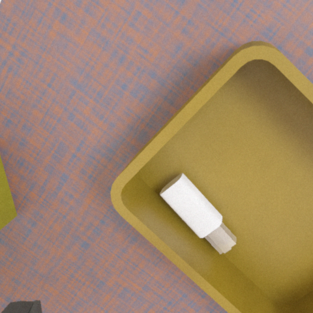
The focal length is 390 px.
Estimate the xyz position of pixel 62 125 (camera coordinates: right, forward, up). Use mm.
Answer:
(-55, 233, 18)

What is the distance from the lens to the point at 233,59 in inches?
6.43

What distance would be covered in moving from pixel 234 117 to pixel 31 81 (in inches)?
4.60

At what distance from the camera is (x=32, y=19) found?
0.216 metres

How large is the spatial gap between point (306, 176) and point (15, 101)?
171 mm

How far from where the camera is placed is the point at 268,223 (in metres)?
0.222

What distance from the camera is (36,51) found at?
0.222 m

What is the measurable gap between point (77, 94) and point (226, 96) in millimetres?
84

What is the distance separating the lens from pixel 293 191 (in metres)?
0.213

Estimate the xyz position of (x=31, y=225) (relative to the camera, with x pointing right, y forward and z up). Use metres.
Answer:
(-0.082, 0.262, -0.045)

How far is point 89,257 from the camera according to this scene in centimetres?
26.0

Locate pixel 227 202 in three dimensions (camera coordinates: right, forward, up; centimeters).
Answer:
(4.1, 22.3, -2.6)

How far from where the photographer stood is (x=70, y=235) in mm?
258

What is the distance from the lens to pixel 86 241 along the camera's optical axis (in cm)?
25.6

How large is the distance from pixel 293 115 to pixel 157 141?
7.3 cm

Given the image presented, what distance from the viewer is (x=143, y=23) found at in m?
0.204
